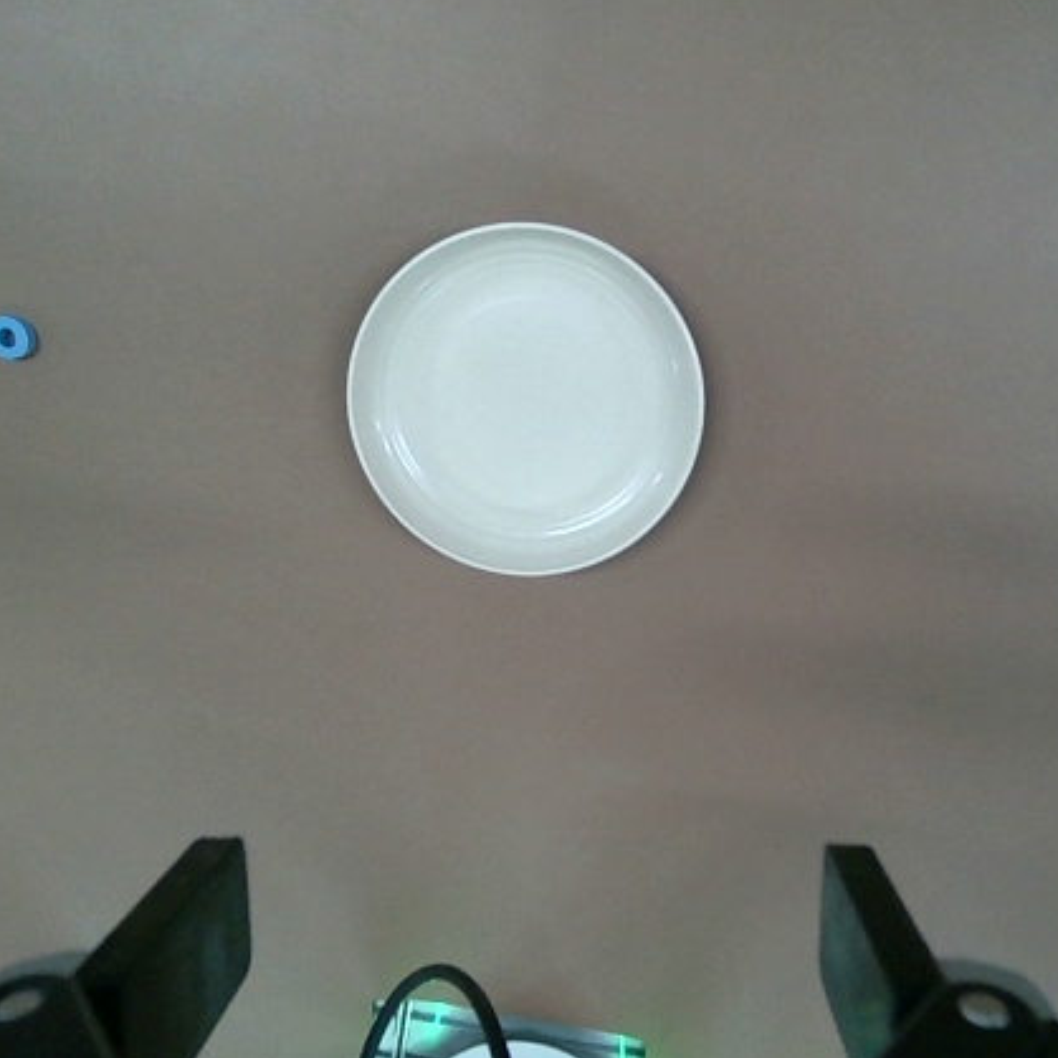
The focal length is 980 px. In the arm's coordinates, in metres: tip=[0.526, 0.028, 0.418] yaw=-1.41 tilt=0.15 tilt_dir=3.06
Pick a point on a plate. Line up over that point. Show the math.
Plate: pixel (527, 378)
Spot straight below the gripper: (607, 424)
Offset right in the picture ≈ -0.045 m
Offset up in the picture ≈ 0.027 m
Picture right, in the arm's axes = (cos(yaw), sin(yaw)) = (cos(-1.41), sin(-1.41)) = (0.160, -0.987)
Picture up, in the arm's axes = (-sin(yaw), cos(yaw)) = (0.987, 0.160)
Move = offset right * picture right + offset up * picture up = -0.045 * (0.160, -0.987) + 0.027 * (0.987, 0.160) = (0.019, 0.049) m
New position = tip + move = (0.526, 0.028) + (0.019, 0.049) = (0.545, 0.077) m
Distance to move = sqrt(0.019^2 + 0.049^2) = 0.053 m
Already lined up (within 0.02 m)? 0.053 >= 0.02, so no
